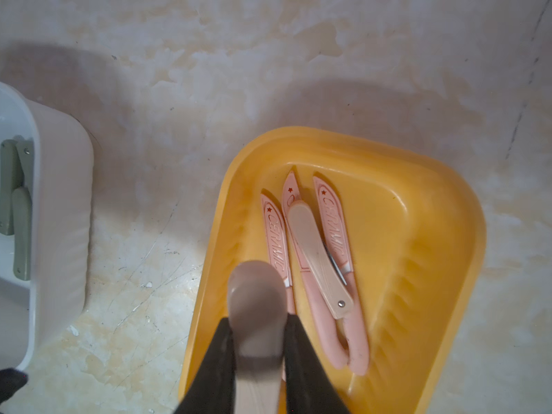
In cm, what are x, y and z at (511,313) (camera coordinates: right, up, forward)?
(19.8, -8.4, 21.7)

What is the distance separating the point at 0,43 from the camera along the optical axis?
0.746 feet

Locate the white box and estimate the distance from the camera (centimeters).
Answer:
(66, 214), 20.5 centimeters

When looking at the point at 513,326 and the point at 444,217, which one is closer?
the point at 444,217

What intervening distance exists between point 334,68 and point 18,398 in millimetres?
520

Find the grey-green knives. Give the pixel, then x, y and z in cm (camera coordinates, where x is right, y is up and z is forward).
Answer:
(13,200), at (-30.3, 0.6, 23.9)

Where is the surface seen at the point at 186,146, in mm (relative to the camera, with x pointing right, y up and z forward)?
(-90, 56, 223)

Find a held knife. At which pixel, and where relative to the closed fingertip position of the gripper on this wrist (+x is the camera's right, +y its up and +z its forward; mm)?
(254, 293), offset (0, 19, -8)

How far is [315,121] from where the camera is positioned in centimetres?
21.3

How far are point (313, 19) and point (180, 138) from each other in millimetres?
156

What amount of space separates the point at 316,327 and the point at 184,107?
23.7cm

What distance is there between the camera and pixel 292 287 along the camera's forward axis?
0.226m

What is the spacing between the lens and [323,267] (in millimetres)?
216

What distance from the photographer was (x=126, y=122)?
0.738 feet

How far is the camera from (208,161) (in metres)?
0.223

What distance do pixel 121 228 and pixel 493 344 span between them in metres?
0.366

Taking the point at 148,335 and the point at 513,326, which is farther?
the point at 148,335

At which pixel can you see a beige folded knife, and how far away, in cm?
[318, 258], 21.6 cm

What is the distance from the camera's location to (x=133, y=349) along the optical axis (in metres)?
0.250

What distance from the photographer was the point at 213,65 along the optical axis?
214mm

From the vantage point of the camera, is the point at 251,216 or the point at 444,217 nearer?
the point at 444,217
